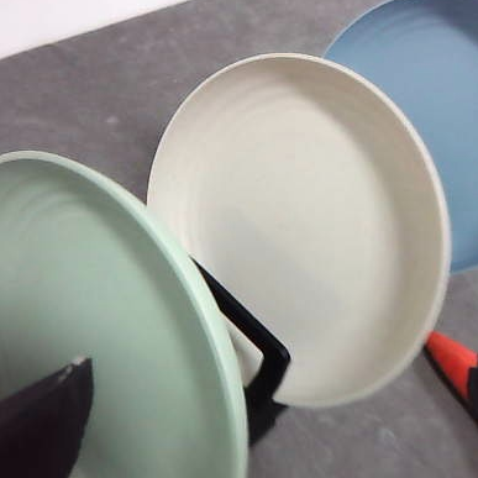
Query: Tell me how much farther the gripper must advance to line up with the blue plate at pixel column 474, row 78.
Result: 30.3 centimeters.
Query: Tell me how much farther the gripper must advance to line up with the green plate at pixel column 59, row 267.
Result: 13.4 centimeters.
Query: Looking at the wrist feed, should the fingers be moved up or down to point at the blue plate at pixel column 474, row 78?
Result: Up.
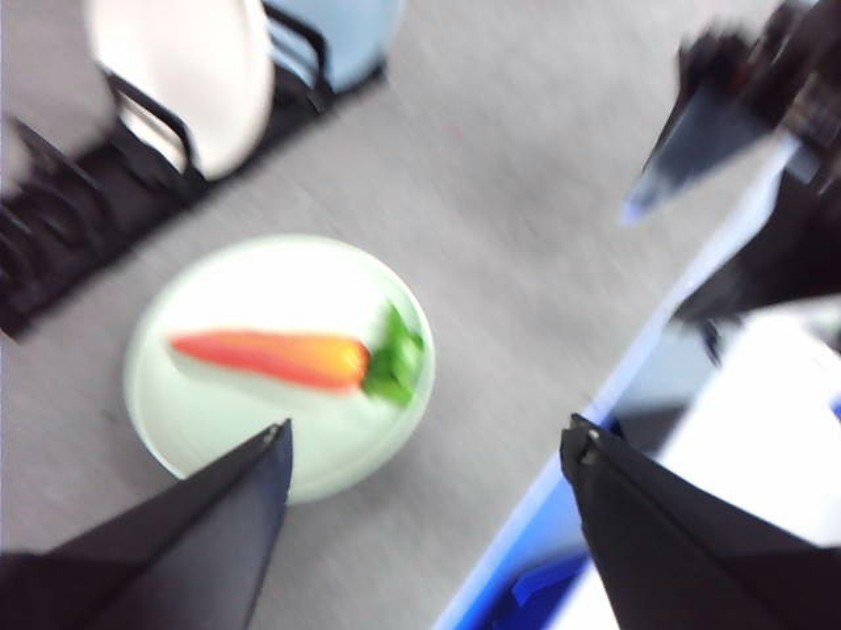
Query: Tell me how much farther the gripper must advance to line up with the plate at pixel column 193, row 410.
Result: 25.0 centimeters.
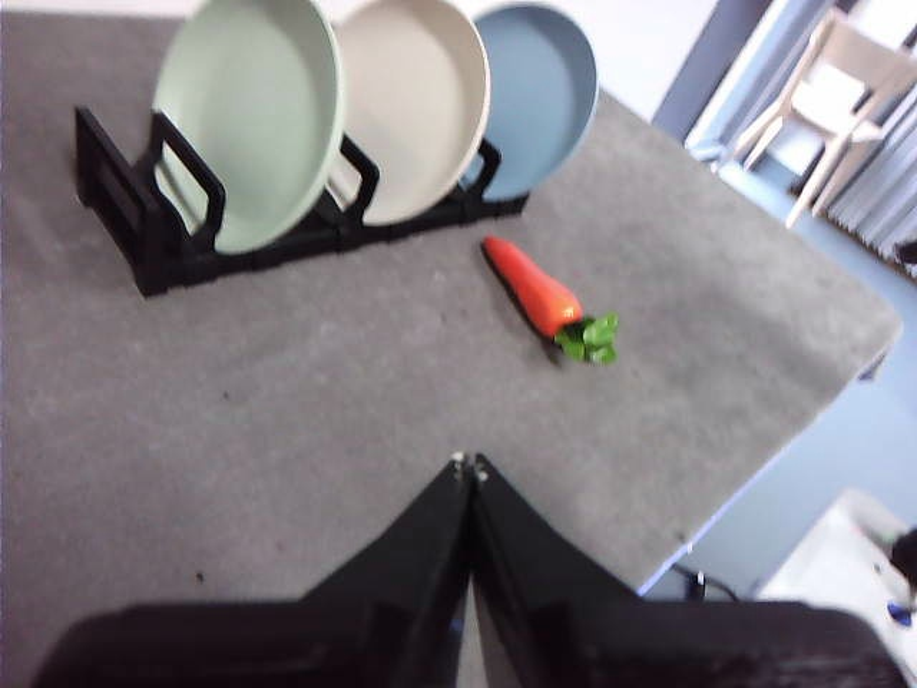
Query: Tell me how much farther the gripper must advance to line up with the carrot at pixel column 552, row 307.
Result: 41.9 centimeters.
